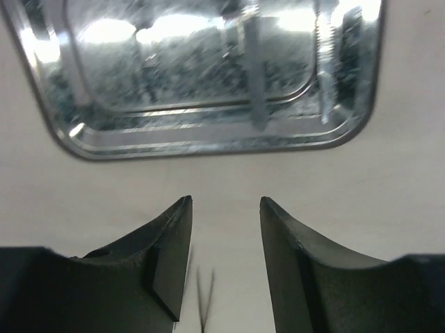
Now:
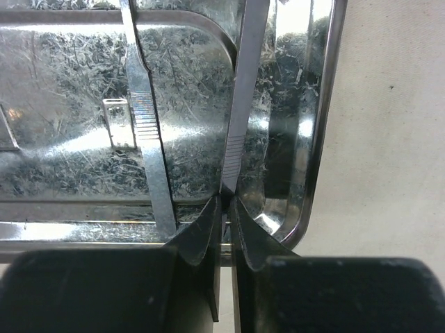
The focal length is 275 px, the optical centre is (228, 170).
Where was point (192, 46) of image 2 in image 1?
out of view
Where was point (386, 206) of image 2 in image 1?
[420, 114]
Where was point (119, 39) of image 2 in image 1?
out of view
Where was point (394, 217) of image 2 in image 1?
[425, 126]
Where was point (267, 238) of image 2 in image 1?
on the gripper
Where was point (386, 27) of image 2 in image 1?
out of view
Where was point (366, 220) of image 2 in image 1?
[402, 127]
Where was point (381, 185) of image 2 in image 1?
[416, 95]
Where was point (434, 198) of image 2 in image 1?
out of view
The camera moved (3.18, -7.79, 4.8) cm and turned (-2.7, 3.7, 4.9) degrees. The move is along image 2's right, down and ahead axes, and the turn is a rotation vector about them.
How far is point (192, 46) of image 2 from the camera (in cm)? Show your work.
Match in image 1: out of view, so can't triangulate
Depth ≈ 11.0 cm
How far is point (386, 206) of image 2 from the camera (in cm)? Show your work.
Match in image 1: (420, 114)
Lens distortion: small
Corrected for the turn = (420, 114) rotated by (2.7, -3.7, -4.9) degrees = (391, 88)
Disparity in y = 88 - 206 = -118 px
Pixels from centre = 88 - 170 = -82 px
Depth = (focal length · move down - pixels from centre · move ahead) / disparity = (275 · (-7.79) - (-82) · 4.8) / (-118) = (-2142.25 - (-393.6)) / (-118) = -1748.65 / (-118) = 14.8 cm
